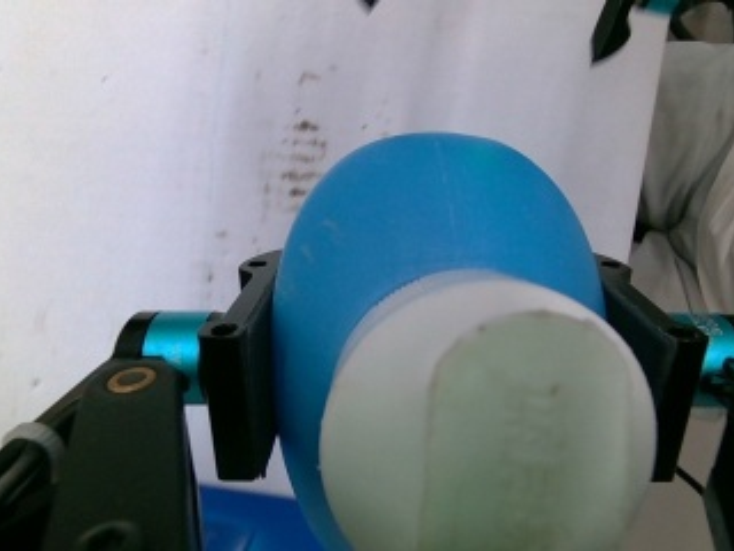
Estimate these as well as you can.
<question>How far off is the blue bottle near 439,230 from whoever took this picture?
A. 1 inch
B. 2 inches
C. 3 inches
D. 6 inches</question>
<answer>C</answer>
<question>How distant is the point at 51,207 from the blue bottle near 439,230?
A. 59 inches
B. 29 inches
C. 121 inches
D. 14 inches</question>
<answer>D</answer>
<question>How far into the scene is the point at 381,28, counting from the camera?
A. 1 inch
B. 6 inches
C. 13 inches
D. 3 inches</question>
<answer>C</answer>
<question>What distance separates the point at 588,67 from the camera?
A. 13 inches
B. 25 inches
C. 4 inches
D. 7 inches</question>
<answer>A</answer>
